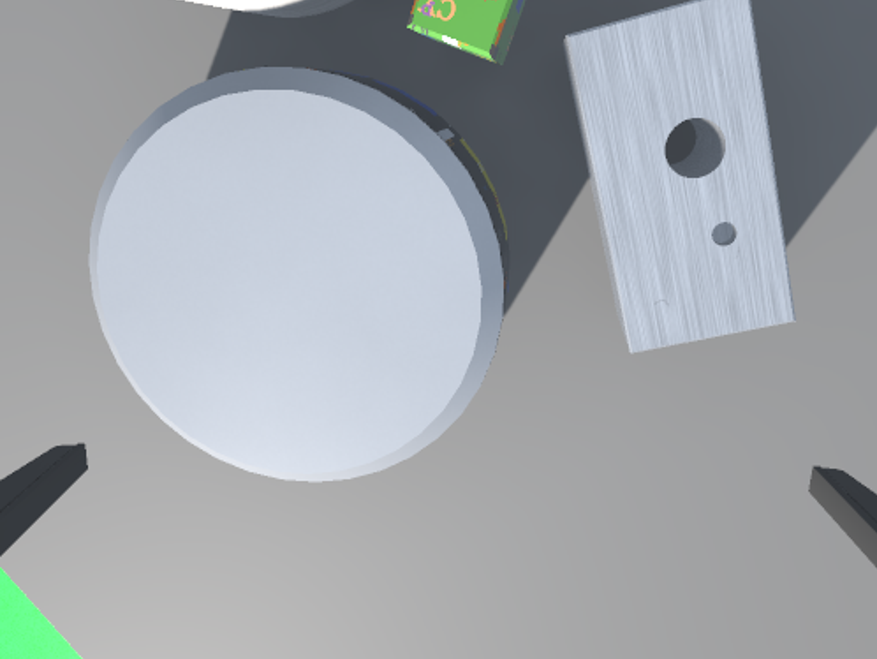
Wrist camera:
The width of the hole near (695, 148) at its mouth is 1 centimetre.
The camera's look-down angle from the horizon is 71 deg.
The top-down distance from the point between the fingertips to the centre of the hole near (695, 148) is 6 centimetres.
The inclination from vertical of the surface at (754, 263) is 90 deg.
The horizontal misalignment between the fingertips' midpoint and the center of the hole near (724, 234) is 5 centimetres.
